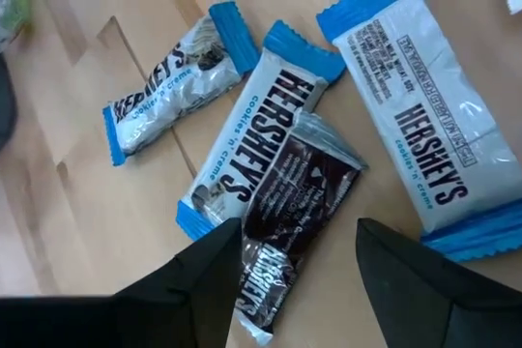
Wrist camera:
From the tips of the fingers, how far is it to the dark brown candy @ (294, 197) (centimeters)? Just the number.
1.2
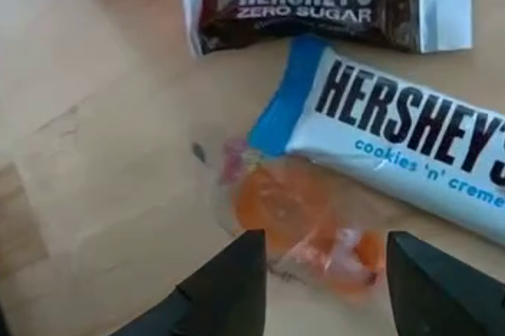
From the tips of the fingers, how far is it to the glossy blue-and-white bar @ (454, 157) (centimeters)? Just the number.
3.7
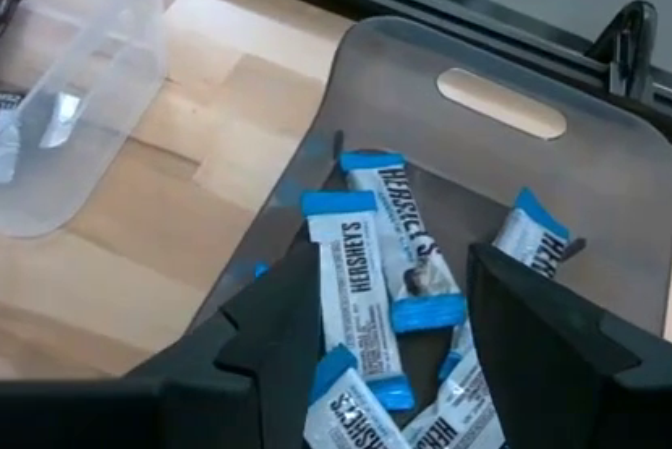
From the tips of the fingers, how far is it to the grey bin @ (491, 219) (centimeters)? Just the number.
16.1
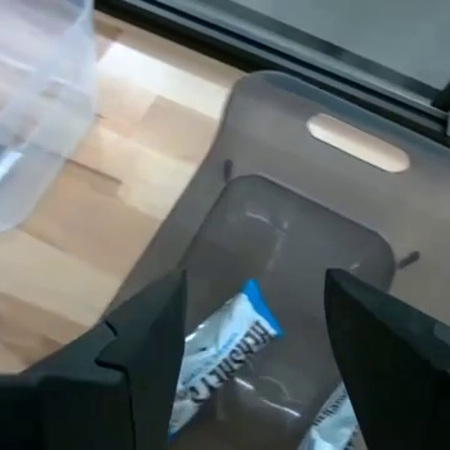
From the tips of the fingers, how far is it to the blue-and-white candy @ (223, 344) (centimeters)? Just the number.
10.4
